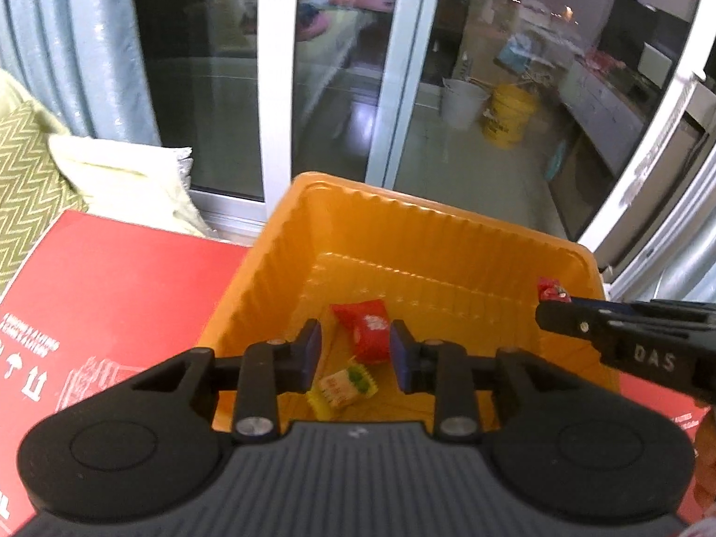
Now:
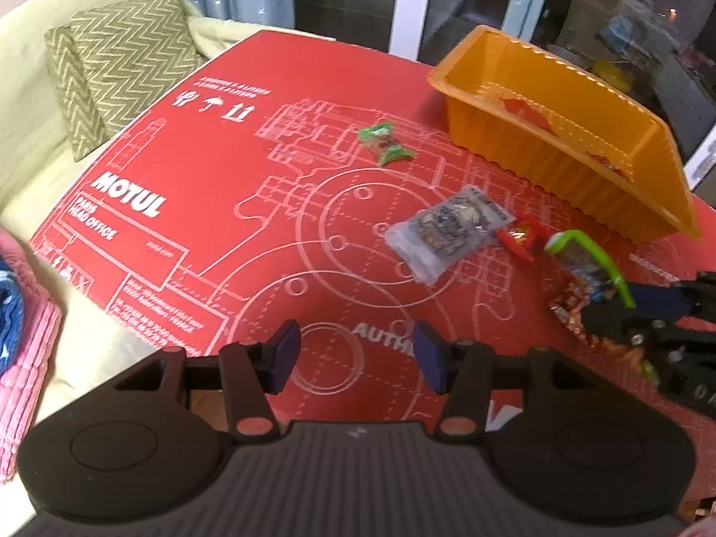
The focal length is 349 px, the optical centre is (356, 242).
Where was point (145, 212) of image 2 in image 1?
[2, 509]
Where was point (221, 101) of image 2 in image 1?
[21, 362]
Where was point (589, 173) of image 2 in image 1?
hidden
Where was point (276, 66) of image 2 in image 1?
[67, 289]
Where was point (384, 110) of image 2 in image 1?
hidden
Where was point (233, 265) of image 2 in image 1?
out of view
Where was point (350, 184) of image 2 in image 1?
hidden
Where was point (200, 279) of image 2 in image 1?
out of view
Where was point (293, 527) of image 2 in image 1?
on the gripper
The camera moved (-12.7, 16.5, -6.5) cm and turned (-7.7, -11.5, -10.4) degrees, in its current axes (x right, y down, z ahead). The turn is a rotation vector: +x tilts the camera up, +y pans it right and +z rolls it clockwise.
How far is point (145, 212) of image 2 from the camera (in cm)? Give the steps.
In image 1: (2, 509)
Lens distortion: too large to triangulate
Depth by eye ≈ 22.9 cm
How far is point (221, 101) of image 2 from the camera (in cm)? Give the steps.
In image 1: (21, 362)
Lens distortion: too large to triangulate
Depth by eye ≈ 30.8 cm
